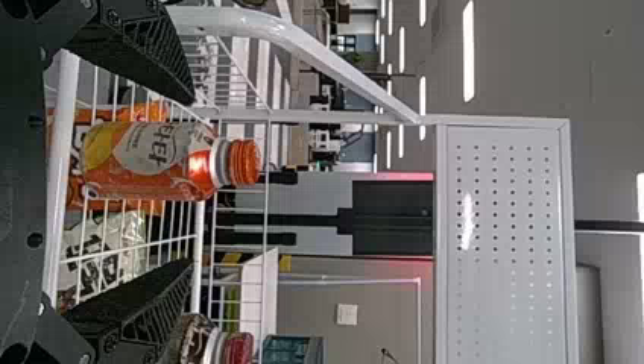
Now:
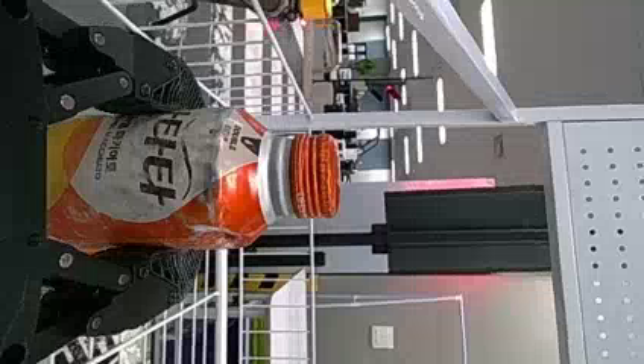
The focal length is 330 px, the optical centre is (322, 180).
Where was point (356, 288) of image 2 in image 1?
[324, 270]
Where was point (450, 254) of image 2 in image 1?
[405, 237]
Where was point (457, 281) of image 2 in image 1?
[416, 265]
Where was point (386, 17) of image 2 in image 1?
[376, 11]
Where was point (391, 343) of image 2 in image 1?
[354, 320]
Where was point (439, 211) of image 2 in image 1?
[399, 199]
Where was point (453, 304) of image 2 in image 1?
[411, 286]
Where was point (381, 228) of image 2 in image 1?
[345, 211]
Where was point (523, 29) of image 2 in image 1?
[499, 36]
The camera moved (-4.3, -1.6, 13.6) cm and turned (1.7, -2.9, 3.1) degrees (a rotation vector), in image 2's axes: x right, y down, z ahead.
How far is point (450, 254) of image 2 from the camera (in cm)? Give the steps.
Match in image 1: (405, 237)
Lens distortion: small
With the camera's turn undone = (405, 237) rotated by (-1.7, 2.9, -3.1) degrees = (427, 243)
Shift in x = 427 − 450 = -23 px
Pixels from centre = 427 − 322 = 105 px
Depth = (focal length × move right − pixels from centre × move ahead) / shift = (330 × (-4.3) − 105 × 13.6) / (-23) = (-1419 − 1428) / (-23) = -2847 / (-23) = 123.8 cm
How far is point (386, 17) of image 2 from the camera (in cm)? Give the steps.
Match in image 1: (376, 11)
Lens distortion: small
With the camera's turn undone = (376, 11) rotated by (-1.7, 2.9, -3.1) degrees = (383, 19)
Shift in x = 383 − 386 = -3 px, too small to triangulate
Depth ≈ 986.0 cm
